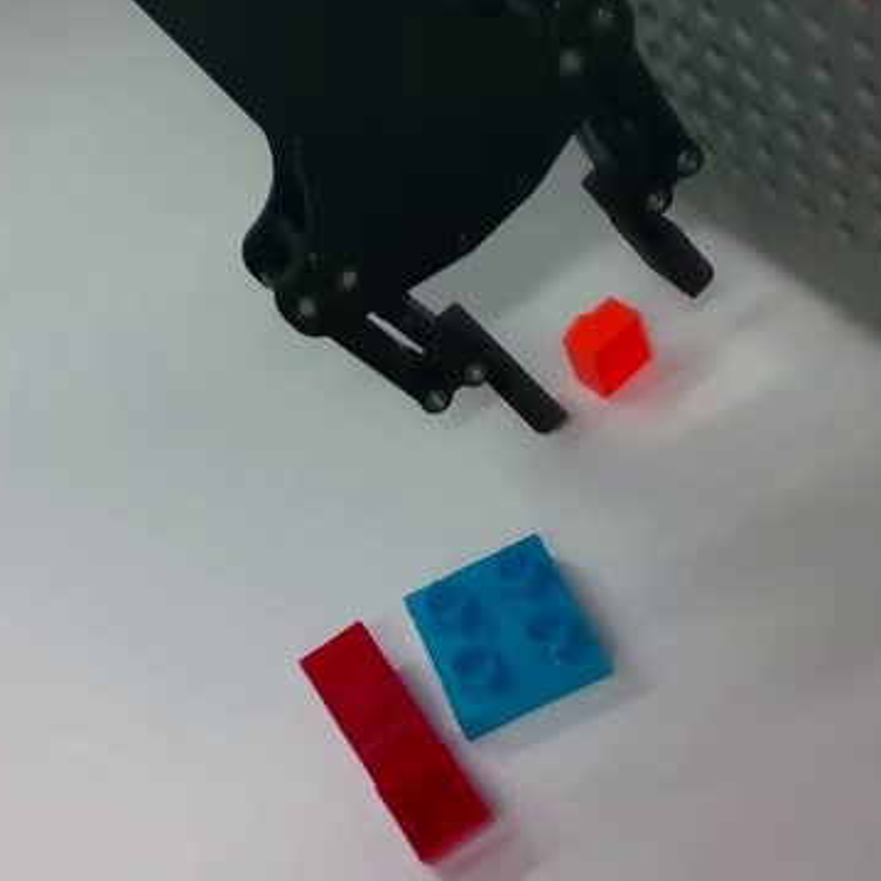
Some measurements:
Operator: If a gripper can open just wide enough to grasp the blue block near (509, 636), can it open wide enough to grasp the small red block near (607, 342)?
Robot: yes
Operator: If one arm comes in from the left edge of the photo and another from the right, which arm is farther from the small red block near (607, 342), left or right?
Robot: left
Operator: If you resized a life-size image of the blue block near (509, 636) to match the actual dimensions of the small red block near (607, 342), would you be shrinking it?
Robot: yes
